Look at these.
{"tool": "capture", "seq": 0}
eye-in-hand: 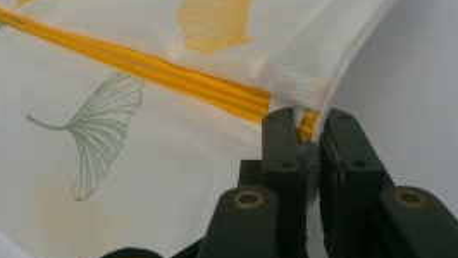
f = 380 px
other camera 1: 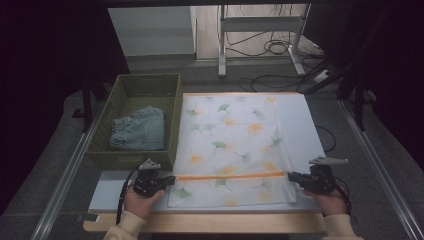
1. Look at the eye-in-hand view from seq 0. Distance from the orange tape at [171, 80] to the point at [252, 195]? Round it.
0.12 m
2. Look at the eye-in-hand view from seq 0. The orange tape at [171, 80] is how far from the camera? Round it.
0.18 m
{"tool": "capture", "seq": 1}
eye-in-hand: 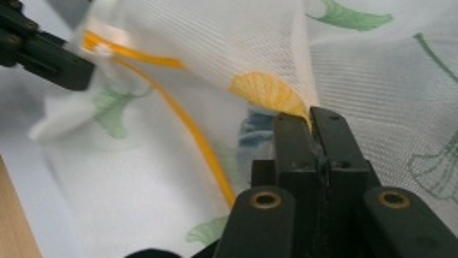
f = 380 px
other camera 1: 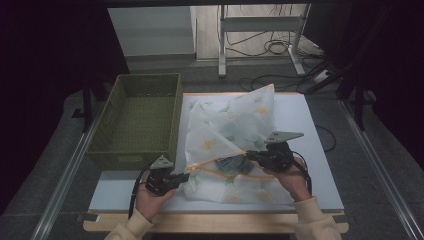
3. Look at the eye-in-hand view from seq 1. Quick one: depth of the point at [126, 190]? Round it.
0.26 m
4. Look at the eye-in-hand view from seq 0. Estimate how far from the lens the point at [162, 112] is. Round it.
0.17 m
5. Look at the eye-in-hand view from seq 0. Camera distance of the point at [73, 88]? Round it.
0.20 m
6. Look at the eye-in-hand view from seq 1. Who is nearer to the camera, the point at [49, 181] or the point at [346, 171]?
the point at [346, 171]
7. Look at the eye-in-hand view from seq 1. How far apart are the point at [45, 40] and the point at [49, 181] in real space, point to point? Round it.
0.10 m
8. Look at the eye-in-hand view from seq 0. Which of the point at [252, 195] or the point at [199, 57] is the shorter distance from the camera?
the point at [252, 195]
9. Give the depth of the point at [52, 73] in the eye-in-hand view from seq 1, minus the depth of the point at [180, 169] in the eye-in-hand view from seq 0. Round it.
0.11 m
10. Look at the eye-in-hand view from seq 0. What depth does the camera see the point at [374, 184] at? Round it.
0.07 m
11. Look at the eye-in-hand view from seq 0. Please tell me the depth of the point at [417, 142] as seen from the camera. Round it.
0.14 m
